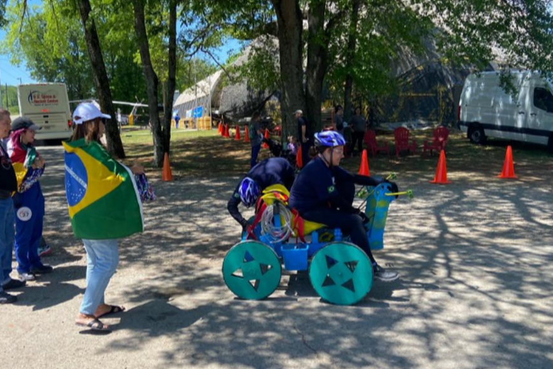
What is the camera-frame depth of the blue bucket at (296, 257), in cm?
537.9
